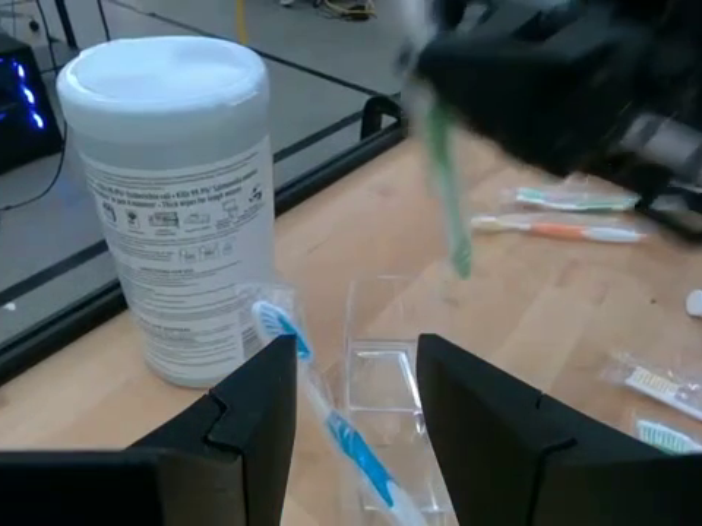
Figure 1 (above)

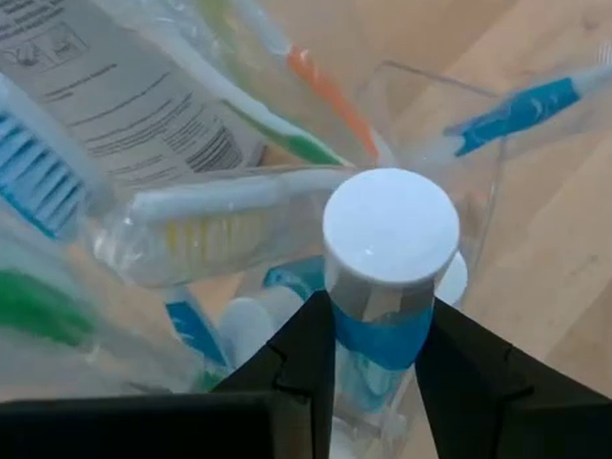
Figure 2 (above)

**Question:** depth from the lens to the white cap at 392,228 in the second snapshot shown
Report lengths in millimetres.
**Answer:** 74 mm

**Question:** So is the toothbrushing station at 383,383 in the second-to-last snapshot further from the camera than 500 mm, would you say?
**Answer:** no

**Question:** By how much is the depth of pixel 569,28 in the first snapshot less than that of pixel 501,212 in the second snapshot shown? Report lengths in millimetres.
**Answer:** 30 mm

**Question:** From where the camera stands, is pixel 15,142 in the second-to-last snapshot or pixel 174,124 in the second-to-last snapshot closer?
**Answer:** pixel 174,124 in the second-to-last snapshot

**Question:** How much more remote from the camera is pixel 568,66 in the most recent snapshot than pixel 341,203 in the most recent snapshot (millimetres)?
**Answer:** 158 mm

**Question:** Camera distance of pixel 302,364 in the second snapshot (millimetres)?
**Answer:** 68 mm

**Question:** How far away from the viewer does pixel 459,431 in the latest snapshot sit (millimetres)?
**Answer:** 71 mm

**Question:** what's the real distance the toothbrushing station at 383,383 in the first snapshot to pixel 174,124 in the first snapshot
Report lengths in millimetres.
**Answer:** 234 mm

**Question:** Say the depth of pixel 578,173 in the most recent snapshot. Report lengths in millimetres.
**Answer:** 215 mm

